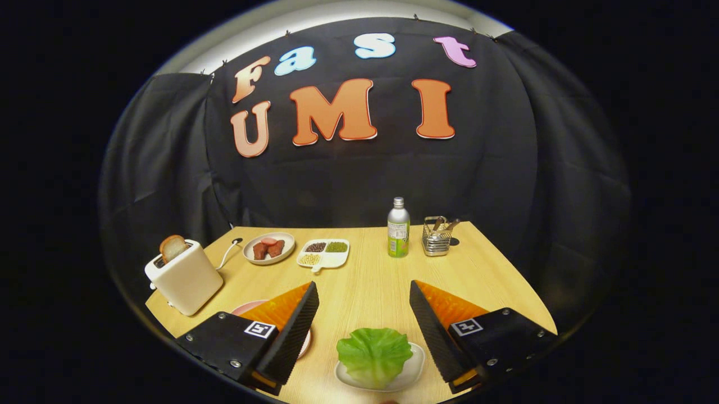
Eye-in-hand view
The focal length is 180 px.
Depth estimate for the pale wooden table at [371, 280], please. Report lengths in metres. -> About 0.431 metres.
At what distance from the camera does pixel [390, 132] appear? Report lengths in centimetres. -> It's about 64.9 centimetres away.
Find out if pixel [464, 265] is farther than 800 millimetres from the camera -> No.
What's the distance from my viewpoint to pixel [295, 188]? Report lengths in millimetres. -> 835 millimetres from the camera.
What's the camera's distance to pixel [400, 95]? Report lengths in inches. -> The camera is 22.8 inches from pixel [400, 95].
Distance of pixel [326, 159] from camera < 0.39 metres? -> No.
